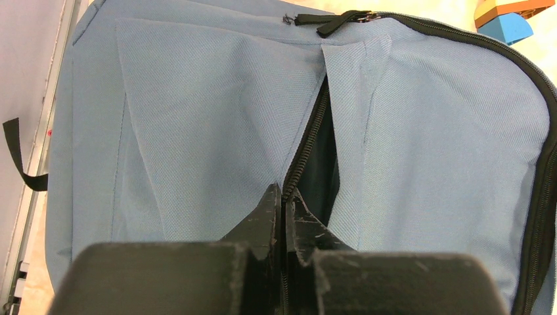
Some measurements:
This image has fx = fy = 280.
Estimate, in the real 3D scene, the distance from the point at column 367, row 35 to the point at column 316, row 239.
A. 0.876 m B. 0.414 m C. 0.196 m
C.
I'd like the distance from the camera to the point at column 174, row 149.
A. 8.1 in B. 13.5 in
A.
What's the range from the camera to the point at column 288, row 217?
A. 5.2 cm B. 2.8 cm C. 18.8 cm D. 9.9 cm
D.
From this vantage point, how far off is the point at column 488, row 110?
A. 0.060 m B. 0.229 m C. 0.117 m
B.
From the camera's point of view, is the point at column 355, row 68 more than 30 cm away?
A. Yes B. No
B.
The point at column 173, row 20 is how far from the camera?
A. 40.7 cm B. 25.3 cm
B.
